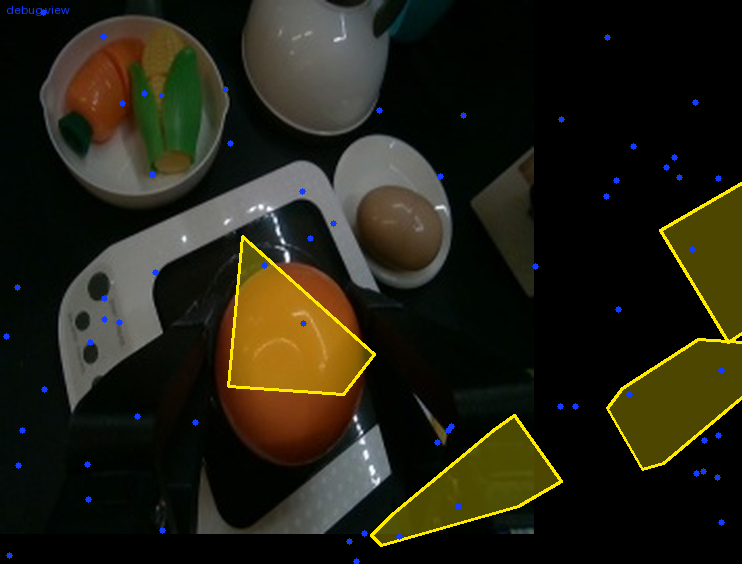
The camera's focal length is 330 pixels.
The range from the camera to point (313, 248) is 27.0 centimeters.
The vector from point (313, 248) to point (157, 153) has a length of 13.7 centimeters.
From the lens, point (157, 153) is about 25.8 centimeters away.
